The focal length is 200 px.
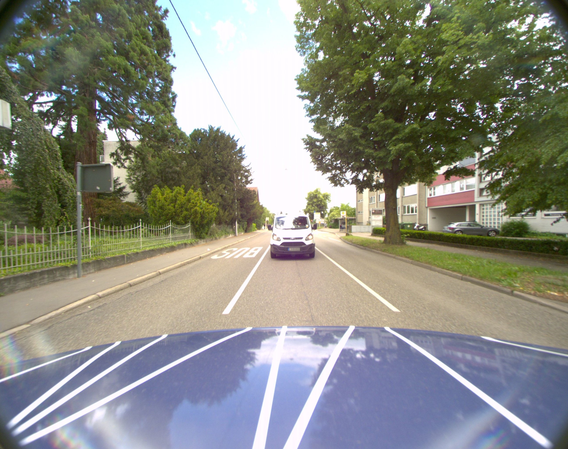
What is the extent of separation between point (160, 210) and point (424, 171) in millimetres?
15546

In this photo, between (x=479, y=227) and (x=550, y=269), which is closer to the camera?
(x=550, y=269)

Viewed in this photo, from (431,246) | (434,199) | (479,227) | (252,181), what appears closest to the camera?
(431,246)

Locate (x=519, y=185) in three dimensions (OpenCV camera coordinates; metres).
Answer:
(8.70, -1.52, 7.41)

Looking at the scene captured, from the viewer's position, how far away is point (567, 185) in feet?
20.4

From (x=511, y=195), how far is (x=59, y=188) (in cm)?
1778

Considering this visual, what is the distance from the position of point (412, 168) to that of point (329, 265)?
24.1 feet

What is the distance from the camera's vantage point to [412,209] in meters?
33.4

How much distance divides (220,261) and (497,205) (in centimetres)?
1268

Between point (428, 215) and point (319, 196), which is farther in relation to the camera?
point (319, 196)

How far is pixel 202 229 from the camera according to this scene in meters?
14.5

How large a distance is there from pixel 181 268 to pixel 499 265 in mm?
11244

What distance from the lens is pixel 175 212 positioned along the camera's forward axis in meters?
13.0

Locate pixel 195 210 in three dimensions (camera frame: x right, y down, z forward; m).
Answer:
(-5.78, -1.05, 12.83)

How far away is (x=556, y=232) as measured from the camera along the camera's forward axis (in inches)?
639

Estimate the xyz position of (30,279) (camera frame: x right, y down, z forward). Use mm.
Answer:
(-6047, 1250, 4734)

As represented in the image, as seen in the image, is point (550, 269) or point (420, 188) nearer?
point (550, 269)

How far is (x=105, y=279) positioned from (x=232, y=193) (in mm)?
15699

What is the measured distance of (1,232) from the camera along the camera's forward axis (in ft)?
40.0

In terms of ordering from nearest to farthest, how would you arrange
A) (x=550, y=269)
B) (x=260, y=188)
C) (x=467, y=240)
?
(x=550, y=269) → (x=467, y=240) → (x=260, y=188)

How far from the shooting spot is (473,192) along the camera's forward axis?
23313mm

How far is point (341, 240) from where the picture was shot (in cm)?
1910

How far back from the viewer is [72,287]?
207 inches
